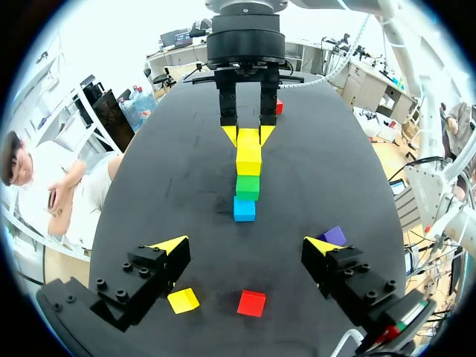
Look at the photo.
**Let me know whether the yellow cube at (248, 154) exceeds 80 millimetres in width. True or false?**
false

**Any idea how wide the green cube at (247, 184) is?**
about 30 millimetres

